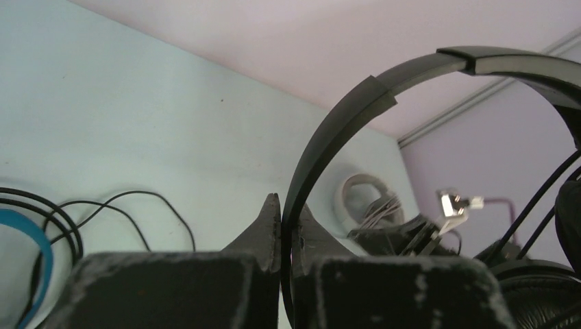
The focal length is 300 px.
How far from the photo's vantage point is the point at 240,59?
27.36 inches

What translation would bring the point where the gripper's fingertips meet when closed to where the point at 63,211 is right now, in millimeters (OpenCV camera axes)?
(-282, 40, 211)

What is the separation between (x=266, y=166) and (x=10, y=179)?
0.404m

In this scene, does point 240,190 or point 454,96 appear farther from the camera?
point 454,96

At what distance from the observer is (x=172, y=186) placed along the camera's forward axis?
493mm

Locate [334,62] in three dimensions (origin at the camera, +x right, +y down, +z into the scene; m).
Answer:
(0.104, -0.255, 0.732)

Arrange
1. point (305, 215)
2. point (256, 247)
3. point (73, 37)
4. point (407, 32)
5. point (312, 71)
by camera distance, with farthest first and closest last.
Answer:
point (312, 71)
point (407, 32)
point (73, 37)
point (305, 215)
point (256, 247)

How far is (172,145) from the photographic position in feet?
1.728

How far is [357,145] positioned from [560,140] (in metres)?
0.494

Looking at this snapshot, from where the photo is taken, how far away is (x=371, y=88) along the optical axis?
0.086 meters

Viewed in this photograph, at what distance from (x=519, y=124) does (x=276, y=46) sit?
2.259 feet

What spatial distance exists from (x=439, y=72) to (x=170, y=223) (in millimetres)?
463

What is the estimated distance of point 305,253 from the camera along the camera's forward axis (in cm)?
7.8

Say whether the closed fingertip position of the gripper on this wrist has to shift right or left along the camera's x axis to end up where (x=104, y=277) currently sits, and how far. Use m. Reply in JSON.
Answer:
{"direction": "left", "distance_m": 0.018}

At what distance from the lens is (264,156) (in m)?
0.648

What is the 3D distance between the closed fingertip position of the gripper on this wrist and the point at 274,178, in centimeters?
48.8

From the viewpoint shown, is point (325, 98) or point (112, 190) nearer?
point (112, 190)

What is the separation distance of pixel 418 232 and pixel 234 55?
540mm

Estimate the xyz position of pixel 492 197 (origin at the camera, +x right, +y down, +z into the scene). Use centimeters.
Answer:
(55.5, 9.1, 81.2)

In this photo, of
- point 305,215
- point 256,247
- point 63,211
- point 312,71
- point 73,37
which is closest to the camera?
point 256,247

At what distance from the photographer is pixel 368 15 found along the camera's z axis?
0.627 m

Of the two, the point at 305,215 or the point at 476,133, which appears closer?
the point at 305,215

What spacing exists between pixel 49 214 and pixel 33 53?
26.7 cm

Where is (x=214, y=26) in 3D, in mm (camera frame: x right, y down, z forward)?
(-165, -291, 614)

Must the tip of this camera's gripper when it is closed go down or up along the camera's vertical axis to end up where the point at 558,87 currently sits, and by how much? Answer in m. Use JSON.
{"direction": "up", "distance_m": 0.041}

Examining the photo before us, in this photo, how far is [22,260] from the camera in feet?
1.129

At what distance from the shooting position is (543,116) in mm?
756
